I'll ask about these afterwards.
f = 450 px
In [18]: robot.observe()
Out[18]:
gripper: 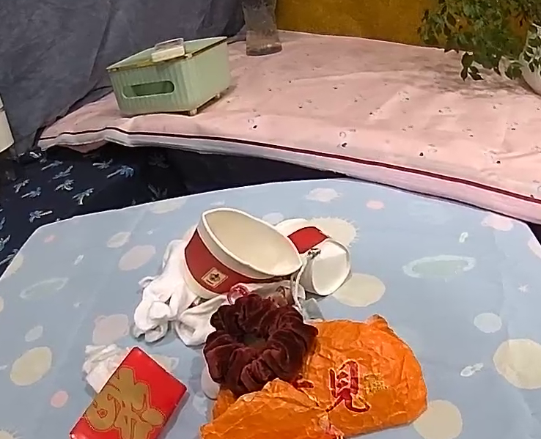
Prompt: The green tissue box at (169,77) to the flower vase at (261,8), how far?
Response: About 53.2 cm.

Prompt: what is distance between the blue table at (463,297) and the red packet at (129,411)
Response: About 29.2 cm.

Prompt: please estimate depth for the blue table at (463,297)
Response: About 36.8 cm.

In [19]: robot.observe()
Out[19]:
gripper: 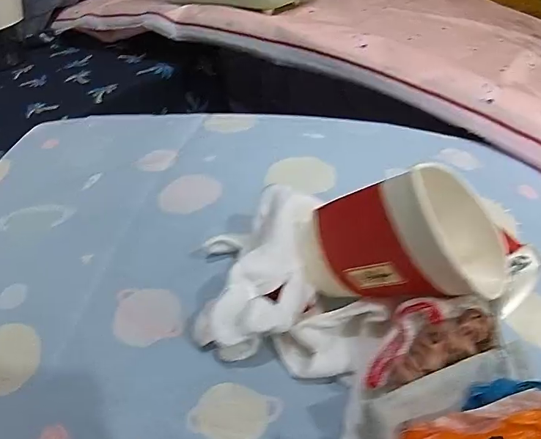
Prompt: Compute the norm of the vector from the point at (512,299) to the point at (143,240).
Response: About 23.6 cm.

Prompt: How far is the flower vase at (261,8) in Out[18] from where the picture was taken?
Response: About 112.1 cm.

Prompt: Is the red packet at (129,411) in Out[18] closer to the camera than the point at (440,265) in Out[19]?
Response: No.

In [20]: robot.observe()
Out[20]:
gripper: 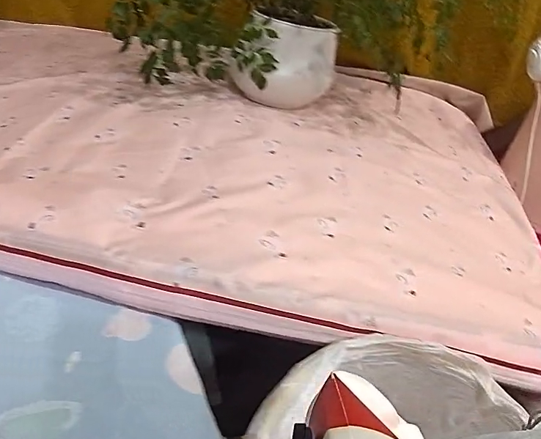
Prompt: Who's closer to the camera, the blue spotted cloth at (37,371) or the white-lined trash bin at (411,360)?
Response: The blue spotted cloth.

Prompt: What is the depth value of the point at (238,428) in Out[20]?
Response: About 30.7 cm.

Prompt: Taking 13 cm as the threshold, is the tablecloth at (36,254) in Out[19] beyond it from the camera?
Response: Yes.

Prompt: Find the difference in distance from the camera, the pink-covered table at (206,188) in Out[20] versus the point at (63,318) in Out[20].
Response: About 12.5 cm.

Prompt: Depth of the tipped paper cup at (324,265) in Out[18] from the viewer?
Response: About 38.9 cm.

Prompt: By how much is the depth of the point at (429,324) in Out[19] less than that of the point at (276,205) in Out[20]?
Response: 26.0 cm.

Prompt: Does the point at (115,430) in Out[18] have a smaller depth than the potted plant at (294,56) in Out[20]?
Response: Yes.

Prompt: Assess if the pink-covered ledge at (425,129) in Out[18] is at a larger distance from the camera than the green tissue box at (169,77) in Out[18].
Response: No.

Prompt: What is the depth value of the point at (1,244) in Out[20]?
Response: About 33.9 cm.

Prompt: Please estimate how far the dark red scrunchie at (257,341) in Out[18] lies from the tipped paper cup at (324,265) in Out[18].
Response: About 11.6 cm.

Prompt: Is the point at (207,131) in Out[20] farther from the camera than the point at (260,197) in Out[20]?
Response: Yes.

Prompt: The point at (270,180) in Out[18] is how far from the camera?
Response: About 66.2 cm.

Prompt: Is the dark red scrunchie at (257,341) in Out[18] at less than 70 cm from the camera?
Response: Yes.

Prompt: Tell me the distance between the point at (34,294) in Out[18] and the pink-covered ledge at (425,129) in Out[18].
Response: About 55.4 cm.

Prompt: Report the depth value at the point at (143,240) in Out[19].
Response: About 29.4 cm.

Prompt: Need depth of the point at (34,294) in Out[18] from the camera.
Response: About 49.4 cm.

